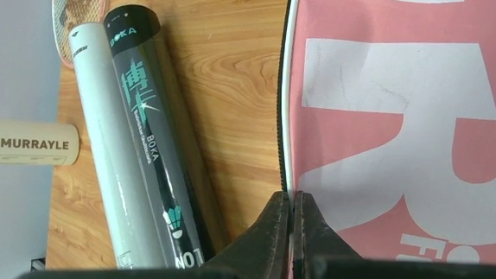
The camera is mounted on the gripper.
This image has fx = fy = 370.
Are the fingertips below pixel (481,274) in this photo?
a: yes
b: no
b
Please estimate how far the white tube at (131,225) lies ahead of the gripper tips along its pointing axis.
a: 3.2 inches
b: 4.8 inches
b
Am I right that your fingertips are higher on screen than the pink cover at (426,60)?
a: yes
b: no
b
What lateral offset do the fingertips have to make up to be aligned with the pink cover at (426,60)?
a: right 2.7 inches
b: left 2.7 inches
a
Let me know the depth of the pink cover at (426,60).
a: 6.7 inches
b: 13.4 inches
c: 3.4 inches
a
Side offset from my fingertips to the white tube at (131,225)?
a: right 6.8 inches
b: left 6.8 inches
b
